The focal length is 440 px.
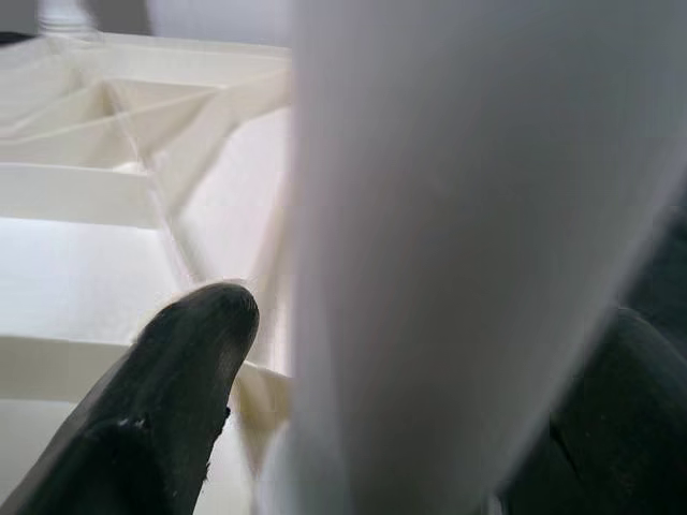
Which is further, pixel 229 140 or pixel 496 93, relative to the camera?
pixel 229 140

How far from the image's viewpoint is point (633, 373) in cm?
6.1

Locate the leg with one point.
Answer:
(451,236)

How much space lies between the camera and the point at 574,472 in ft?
0.215

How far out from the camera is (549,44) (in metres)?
0.073

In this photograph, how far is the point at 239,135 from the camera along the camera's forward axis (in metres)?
0.299

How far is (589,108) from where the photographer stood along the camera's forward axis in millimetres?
77

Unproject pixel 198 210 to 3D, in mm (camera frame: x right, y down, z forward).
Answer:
(-79, -23, 234)

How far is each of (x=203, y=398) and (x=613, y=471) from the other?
0.197ft

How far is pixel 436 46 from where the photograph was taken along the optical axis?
0.284 ft

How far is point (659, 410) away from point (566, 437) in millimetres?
15

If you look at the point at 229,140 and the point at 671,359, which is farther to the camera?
the point at 229,140

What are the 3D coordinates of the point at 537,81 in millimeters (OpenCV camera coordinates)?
(32, -29, 73)

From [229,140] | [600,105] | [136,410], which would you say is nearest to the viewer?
[136,410]

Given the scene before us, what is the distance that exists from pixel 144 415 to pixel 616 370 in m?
0.066

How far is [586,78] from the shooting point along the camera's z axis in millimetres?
75

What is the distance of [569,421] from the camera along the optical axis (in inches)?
2.66
